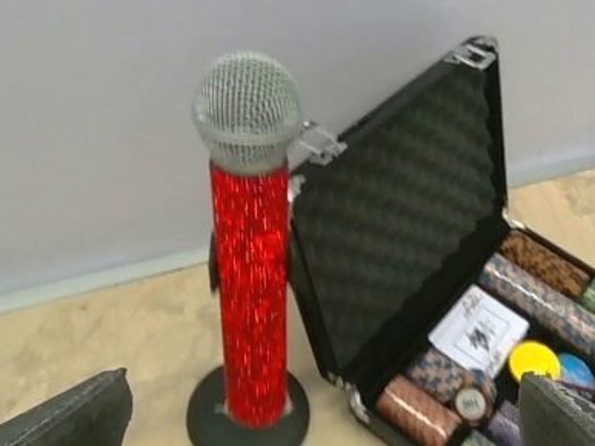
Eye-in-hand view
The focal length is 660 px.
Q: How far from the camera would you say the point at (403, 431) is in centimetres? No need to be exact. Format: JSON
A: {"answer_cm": 56}
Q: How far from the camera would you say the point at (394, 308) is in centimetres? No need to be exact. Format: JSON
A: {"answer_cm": 62}
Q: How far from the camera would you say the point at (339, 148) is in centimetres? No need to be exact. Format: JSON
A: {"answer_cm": 50}
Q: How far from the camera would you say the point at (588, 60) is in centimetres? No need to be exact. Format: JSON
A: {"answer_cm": 74}
